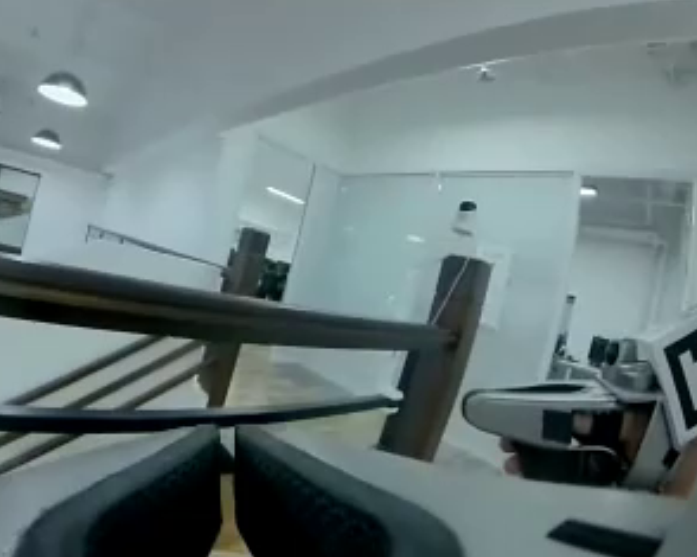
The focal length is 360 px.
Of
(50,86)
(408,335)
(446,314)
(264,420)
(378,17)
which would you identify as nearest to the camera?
(264,420)

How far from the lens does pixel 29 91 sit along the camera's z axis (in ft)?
11.098

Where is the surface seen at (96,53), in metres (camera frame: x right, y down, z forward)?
(-2.761, -2.703, 3.001)

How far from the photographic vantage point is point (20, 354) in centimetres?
128.8

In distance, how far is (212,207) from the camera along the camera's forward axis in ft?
9.908

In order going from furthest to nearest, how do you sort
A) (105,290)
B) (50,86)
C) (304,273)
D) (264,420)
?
(304,273), (50,86), (264,420), (105,290)

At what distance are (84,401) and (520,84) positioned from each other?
4120mm

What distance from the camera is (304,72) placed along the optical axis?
197.8cm

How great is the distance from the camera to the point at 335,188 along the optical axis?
4.191m

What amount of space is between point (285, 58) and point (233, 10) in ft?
4.012

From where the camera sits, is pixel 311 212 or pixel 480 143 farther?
pixel 311 212

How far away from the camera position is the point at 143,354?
1834 millimetres

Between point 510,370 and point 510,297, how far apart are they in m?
0.587

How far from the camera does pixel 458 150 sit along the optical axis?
134.42 inches

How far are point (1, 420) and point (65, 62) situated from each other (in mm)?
4939

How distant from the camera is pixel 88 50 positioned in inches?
115.99

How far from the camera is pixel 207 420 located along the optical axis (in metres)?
0.578

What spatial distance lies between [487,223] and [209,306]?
3142 mm

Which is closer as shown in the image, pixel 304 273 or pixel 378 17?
pixel 378 17

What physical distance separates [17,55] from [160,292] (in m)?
5.124

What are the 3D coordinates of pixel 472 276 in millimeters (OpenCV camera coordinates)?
(431, -6, 1299)

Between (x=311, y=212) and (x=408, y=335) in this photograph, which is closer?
(x=408, y=335)

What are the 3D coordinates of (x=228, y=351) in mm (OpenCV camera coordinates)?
(-749, 490, 2222)
